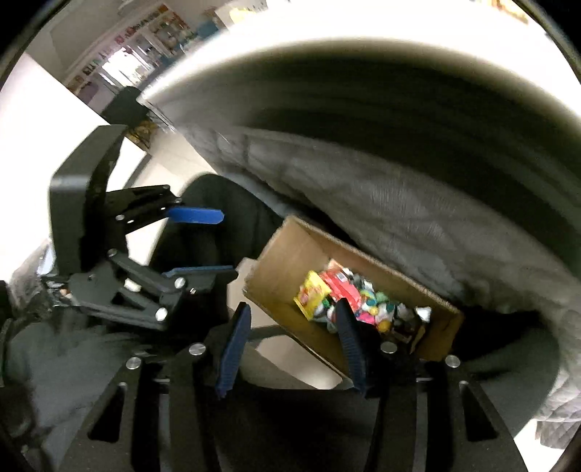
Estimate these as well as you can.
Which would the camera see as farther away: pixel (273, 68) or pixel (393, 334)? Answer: Pixel (393, 334).
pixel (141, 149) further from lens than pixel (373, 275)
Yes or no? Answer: Yes.
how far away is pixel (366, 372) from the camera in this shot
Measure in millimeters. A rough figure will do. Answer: 66 mm.
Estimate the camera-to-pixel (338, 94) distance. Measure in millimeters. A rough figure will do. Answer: 84 mm.
